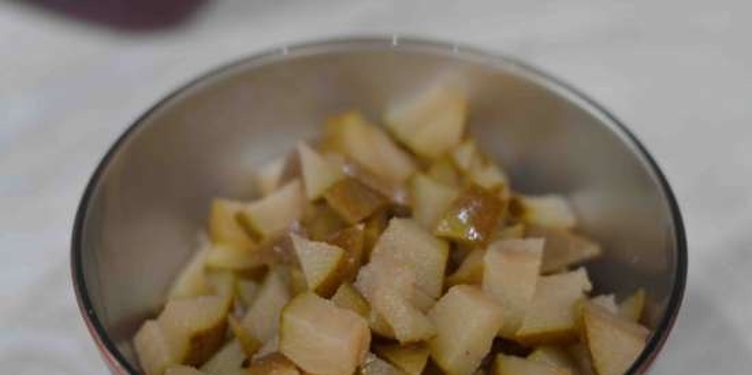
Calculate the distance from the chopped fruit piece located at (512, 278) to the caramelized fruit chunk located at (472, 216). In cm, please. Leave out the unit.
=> 1.8
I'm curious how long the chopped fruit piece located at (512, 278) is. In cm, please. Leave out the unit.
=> 2.1
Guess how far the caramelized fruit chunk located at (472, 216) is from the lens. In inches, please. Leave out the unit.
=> 11.8
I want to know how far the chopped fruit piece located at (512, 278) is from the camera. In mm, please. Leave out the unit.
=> 290
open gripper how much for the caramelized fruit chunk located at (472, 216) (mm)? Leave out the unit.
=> 16
